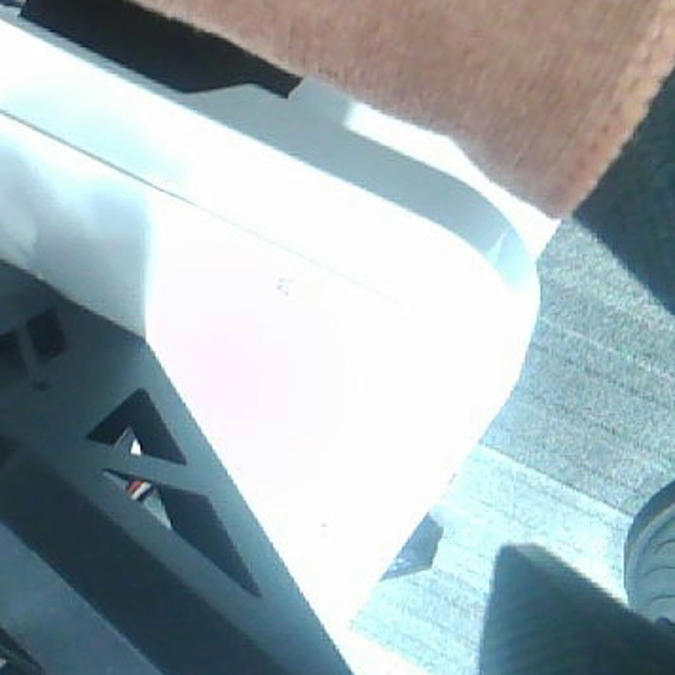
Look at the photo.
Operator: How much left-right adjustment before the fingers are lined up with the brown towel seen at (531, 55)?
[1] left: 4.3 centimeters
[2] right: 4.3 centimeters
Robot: [2]
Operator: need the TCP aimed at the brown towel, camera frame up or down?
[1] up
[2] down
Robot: [1]
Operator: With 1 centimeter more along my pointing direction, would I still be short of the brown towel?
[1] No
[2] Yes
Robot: [2]
